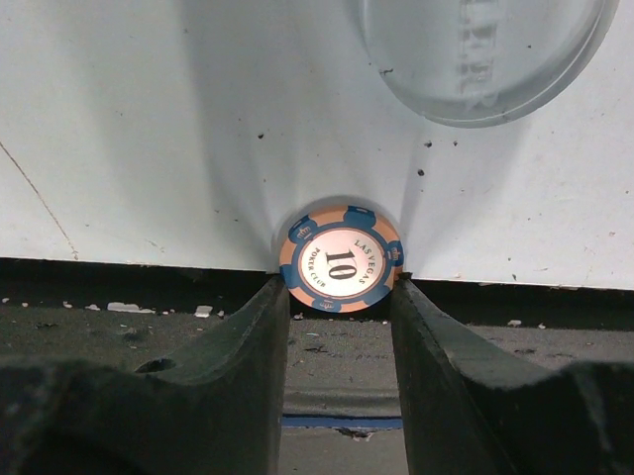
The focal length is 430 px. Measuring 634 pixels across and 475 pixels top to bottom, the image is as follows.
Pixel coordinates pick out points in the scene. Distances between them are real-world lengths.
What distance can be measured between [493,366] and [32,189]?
129mm

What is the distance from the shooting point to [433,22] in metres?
0.097

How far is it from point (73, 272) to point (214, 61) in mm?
86

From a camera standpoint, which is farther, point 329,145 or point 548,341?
point 548,341

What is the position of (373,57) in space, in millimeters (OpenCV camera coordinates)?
(14, -43, 101)

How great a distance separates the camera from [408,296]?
0.121 m

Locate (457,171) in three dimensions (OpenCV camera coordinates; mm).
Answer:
(41, -19, 122)

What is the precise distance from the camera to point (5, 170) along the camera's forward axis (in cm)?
12.2

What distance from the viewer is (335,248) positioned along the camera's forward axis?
0.133m

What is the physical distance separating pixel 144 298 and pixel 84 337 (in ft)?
0.097

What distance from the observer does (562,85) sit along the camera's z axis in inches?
4.06

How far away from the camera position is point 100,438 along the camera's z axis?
0.038 metres

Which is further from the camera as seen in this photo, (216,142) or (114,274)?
(114,274)

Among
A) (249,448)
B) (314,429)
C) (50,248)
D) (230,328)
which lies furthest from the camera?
(314,429)

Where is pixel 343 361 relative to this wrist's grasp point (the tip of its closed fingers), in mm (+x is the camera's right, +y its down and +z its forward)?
(1, 30, 15)

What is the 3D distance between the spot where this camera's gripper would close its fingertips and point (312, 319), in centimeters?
1.5

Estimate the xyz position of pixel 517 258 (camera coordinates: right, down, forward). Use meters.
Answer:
(0.068, 0.007, 0.140)

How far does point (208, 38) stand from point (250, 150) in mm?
29

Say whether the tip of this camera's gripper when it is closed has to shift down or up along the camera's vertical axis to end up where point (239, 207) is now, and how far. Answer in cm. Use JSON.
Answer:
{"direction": "up", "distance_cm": 2.7}

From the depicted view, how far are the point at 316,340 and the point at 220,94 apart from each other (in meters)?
0.092

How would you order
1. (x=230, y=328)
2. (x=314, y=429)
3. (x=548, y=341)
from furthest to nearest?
(x=314, y=429)
(x=548, y=341)
(x=230, y=328)

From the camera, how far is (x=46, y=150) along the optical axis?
119 millimetres

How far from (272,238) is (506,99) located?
0.077 meters

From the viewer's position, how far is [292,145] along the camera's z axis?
0.386ft

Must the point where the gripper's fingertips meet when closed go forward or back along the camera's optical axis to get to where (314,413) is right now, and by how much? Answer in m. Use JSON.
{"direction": "forward", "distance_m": 0.031}

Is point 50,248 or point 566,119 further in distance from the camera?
point 50,248

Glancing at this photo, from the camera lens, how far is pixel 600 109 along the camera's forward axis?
112 mm
